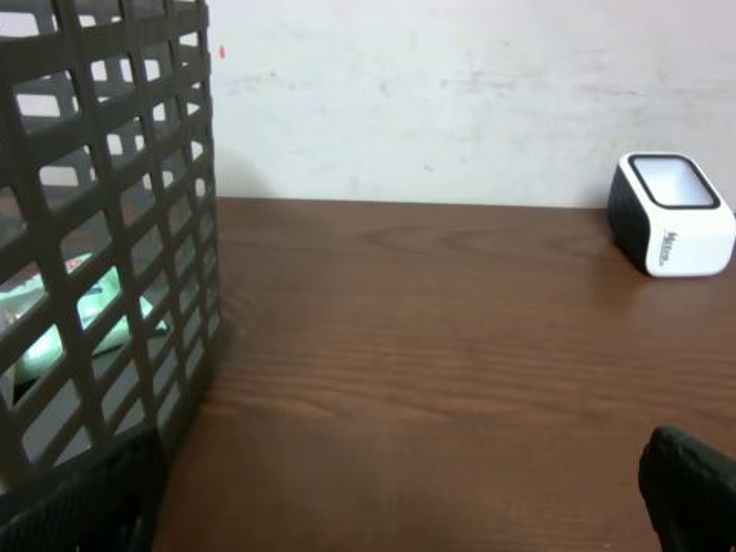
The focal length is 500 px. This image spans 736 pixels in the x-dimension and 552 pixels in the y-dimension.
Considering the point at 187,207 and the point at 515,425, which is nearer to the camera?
the point at 187,207

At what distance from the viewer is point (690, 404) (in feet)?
1.064

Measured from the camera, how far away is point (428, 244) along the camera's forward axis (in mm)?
521

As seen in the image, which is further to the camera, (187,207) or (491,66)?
(491,66)

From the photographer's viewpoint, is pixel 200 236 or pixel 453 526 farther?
pixel 200 236

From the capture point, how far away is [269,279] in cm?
46.4

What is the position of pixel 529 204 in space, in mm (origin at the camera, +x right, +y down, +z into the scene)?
(203, -89, 612)

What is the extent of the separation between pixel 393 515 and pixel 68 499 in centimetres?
22.1

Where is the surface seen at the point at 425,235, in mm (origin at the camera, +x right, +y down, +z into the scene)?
(63, -44, 539)

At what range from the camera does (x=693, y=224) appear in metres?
0.438

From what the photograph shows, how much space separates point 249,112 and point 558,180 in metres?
0.373

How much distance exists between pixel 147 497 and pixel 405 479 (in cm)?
21.4

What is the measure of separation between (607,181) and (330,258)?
0.359 meters

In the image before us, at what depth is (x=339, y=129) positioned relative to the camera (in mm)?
574

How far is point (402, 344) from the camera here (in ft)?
1.260

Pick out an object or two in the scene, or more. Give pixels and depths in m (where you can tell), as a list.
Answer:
- scanner [670,215]: 0.438 m
- basket wall [94,230]
- green packet [100,296]

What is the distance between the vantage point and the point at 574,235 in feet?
1.767

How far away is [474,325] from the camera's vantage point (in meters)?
0.402
